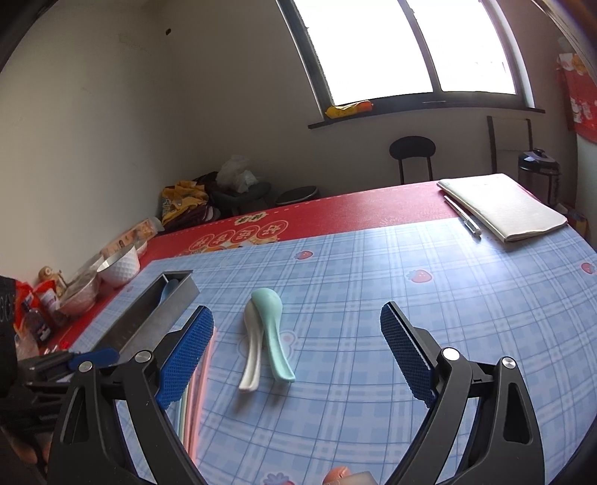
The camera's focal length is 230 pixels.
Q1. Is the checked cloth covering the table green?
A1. No, the checked cloth on the table is blue.

Q2. How far do you reckon the green spoon located at [271, 325] is from the pen located at [468, 223]? (Unit: inches) Return JSON.
A2. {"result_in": 12.3}

Q3. I want to know how far the green spoon located at [271, 325] is from the camera. (Unit: inches) Return JSON.
A3. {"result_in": 9.1}

Q4. Work out how far the pen located at [468, 223] is from the camera's viewpoint. (Unit: inches) Return JSON.
A4. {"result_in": 10.8}

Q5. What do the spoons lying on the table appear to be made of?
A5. The spoons appear to be made of plastic.

Q6. camera to the spot at [311, 222] distance pls
(Unit: inches) Return JSON.
A6. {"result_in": 18.5}

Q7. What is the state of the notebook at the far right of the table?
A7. Closed and lying flat.

